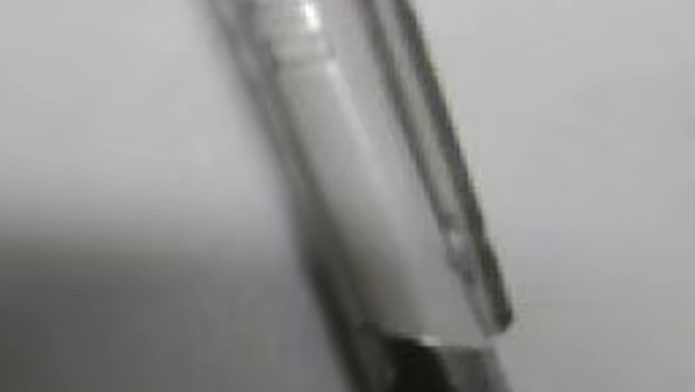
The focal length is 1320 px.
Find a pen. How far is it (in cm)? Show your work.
Pixel: (371, 190)
Edges: (302, 237), (469, 174)
Apparent span = √((469 - 302)² + (237 - 174)²) = 178 px
Real span ≈ 1.5 cm
Depth = focal length × real span / apparent span = 1320 × 1.5 / 178 = 11.1 cm
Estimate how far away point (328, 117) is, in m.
0.112
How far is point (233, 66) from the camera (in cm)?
11.1
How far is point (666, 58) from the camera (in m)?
0.120
